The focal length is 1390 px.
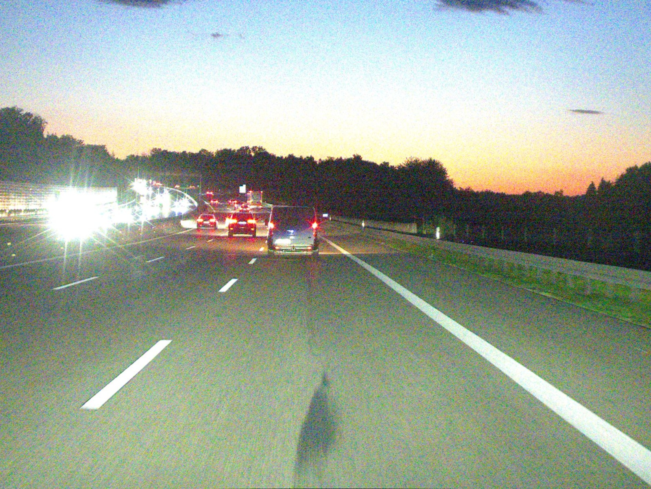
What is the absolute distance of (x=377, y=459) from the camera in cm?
906

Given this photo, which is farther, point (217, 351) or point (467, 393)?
point (217, 351)

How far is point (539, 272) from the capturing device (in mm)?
36627

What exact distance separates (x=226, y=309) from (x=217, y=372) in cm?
930

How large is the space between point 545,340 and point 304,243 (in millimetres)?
33356

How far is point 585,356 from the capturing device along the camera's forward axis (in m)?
16.1

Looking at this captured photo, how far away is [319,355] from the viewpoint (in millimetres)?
15761

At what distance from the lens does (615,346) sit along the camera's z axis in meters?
17.5

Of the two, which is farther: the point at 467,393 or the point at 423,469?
the point at 467,393

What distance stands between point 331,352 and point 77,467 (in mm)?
7743

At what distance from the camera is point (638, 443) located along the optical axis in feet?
32.2

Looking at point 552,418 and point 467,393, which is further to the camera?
point 467,393

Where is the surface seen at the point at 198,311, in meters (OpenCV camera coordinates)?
(-2.07, 1.09, 22.84)

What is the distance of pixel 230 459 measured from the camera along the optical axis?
8979 millimetres

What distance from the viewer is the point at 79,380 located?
42.8 feet

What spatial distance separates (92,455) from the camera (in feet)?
29.6

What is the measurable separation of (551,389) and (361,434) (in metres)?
3.46

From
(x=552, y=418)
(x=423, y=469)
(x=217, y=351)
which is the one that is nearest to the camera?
(x=423, y=469)

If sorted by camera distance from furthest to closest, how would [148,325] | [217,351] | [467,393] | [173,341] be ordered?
[148,325] > [173,341] > [217,351] > [467,393]

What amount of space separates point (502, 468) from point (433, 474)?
54 centimetres

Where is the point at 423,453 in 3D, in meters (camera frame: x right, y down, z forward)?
(0.65, 1.38, 9.29)

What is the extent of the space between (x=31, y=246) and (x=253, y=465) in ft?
140

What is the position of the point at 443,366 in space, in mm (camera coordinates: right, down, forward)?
(1250, 1281, 14788)
